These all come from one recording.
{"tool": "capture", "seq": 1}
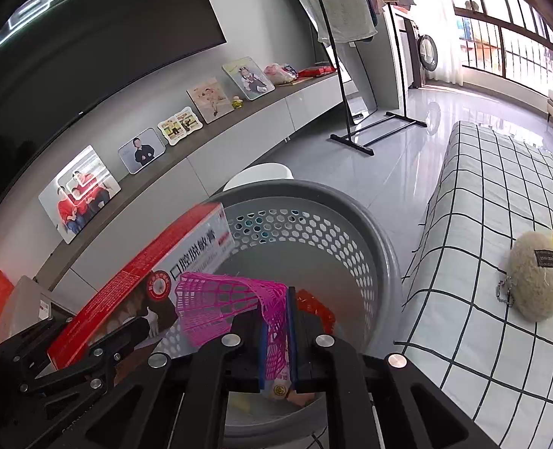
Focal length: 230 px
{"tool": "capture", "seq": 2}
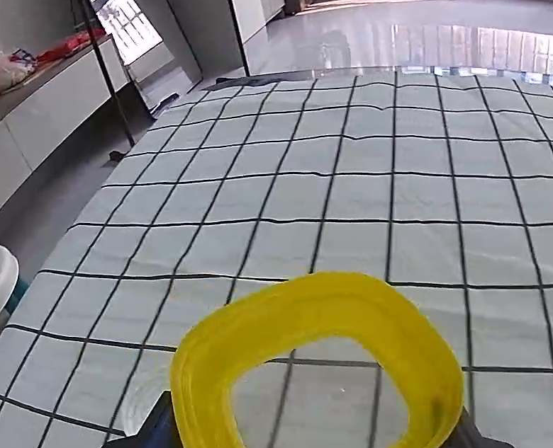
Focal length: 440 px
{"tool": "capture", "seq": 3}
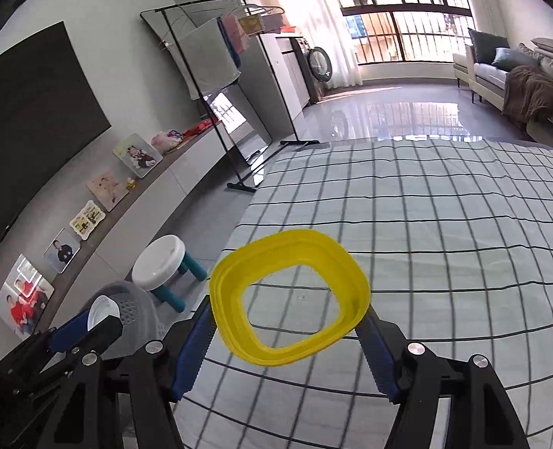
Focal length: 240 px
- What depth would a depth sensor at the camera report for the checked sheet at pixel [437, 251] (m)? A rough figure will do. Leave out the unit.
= 0.20
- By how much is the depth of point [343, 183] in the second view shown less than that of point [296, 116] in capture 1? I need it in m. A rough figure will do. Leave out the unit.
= 0.76
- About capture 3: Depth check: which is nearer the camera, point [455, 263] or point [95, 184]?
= point [455, 263]
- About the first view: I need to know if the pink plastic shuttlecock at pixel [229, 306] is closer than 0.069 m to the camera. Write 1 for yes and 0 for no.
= 0
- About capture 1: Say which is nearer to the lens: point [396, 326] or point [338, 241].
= point [396, 326]
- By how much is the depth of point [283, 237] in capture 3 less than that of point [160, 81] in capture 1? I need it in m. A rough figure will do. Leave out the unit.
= 0.65
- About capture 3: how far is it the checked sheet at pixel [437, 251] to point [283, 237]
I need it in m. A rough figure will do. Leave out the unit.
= 0.17
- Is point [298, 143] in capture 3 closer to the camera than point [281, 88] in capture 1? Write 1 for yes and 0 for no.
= 0
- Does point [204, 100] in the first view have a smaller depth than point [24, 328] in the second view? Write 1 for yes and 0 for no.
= 0
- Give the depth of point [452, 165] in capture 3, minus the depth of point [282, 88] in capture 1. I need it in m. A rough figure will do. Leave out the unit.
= -0.77
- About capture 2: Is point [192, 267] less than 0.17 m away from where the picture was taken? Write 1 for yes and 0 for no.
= 0
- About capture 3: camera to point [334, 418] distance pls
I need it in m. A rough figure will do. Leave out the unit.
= 0.13
